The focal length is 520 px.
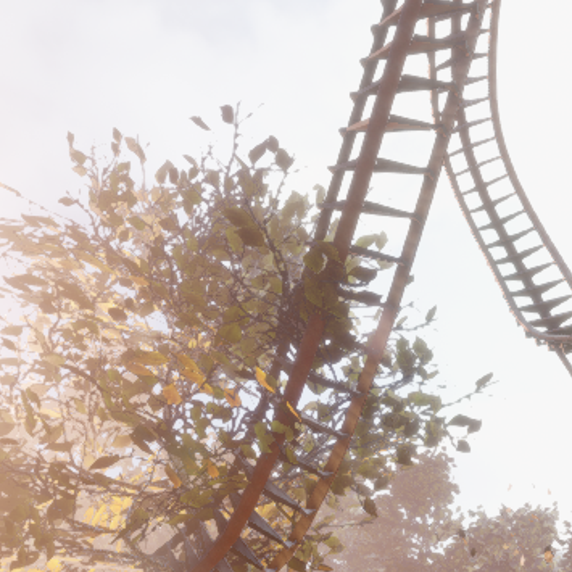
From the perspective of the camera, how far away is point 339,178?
467 inches

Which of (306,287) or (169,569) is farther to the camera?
(169,569)

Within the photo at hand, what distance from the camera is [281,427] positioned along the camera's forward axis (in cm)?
963

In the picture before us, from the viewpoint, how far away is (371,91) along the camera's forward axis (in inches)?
455

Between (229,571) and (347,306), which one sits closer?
(347,306)

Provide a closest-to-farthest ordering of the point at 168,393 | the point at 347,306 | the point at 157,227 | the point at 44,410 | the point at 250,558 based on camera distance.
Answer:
1. the point at 168,393
2. the point at 347,306
3. the point at 250,558
4. the point at 44,410
5. the point at 157,227

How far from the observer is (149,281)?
11.7m

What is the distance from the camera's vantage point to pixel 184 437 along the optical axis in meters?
9.65

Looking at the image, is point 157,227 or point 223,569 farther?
point 157,227

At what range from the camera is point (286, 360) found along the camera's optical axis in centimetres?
1112

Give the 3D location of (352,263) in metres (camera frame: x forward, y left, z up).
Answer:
(16.75, -2.04, 0.65)

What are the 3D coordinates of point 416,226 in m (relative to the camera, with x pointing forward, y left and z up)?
(10.66, -2.56, 1.14)

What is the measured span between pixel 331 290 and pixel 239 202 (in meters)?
7.68

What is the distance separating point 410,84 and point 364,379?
6.02 metres

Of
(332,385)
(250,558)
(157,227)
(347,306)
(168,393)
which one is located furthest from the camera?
(157,227)

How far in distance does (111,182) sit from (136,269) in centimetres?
313

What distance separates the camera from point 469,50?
11.3m

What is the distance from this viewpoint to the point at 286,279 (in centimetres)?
1007

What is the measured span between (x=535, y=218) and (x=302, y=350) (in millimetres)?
14909

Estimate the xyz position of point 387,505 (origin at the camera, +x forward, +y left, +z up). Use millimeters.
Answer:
(61250, -12090, -26538)

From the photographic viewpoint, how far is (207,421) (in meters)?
9.38

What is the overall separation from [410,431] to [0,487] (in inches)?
374

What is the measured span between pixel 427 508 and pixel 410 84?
190 feet
